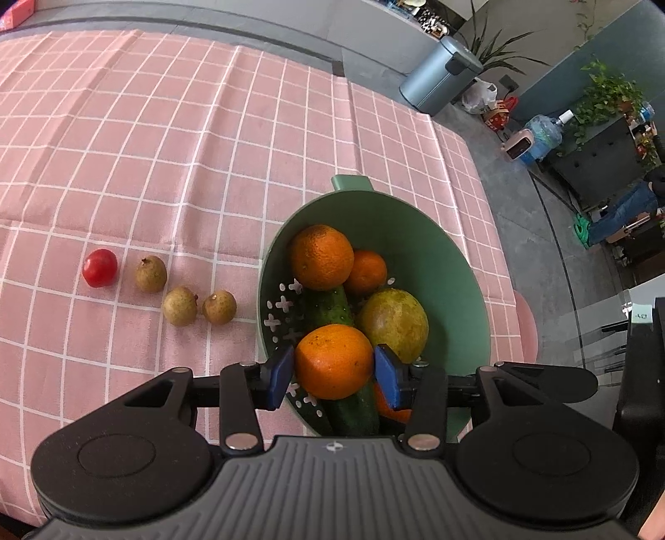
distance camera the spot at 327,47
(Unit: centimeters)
Somewhere near 120.6 cm.
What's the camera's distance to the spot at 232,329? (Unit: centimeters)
I'd say 22.4 cm.
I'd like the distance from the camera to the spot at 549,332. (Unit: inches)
About 47.9 in.
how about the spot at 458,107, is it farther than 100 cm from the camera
yes
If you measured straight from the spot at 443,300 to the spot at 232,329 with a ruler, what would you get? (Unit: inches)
About 7.3 in.
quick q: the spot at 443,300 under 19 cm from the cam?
no
